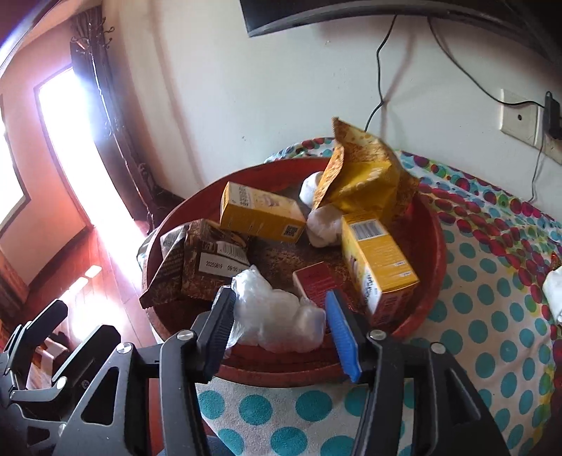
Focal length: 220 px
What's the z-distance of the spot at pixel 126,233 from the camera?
162.2 centimeters.
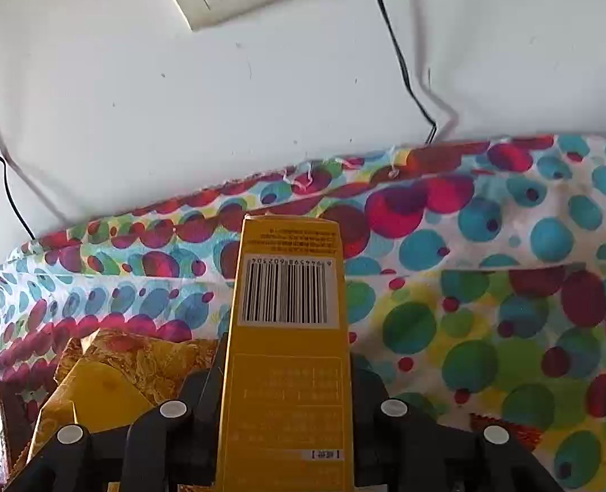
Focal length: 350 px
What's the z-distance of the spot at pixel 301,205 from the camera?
18.9 centimeters.
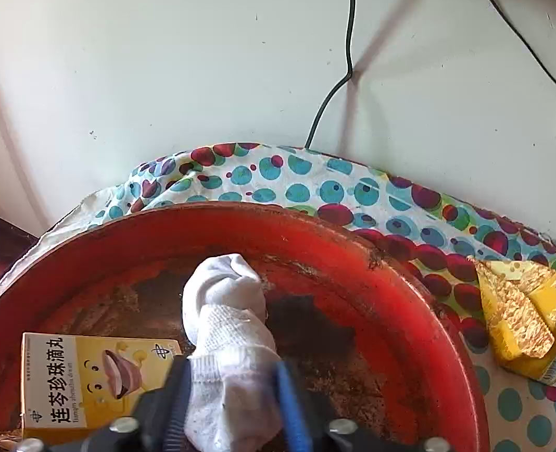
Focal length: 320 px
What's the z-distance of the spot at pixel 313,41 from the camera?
31.5 centimeters.
